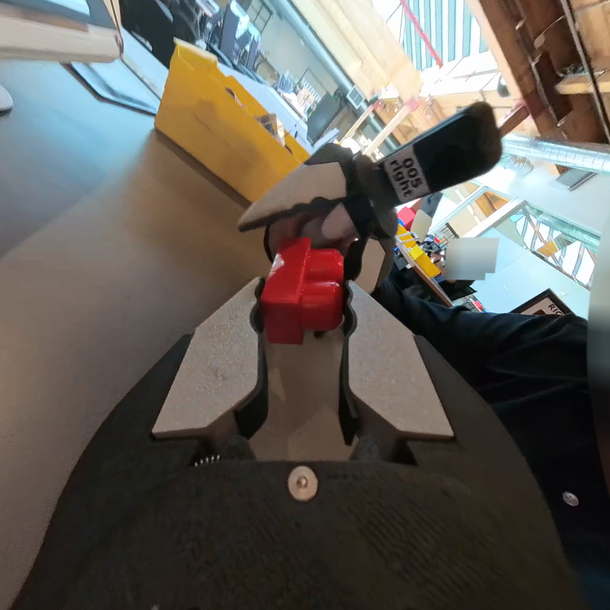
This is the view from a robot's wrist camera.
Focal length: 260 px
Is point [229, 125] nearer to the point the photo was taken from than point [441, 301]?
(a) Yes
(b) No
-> a
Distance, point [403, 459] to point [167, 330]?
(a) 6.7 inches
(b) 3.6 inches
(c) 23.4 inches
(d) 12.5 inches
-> a
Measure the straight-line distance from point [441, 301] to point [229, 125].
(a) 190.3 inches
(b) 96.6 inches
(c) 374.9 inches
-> b
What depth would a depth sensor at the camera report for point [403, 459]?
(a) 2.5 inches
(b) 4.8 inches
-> a
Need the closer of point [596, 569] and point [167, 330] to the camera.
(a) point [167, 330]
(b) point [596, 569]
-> a
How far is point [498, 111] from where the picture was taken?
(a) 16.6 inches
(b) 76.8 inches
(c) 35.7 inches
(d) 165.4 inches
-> d
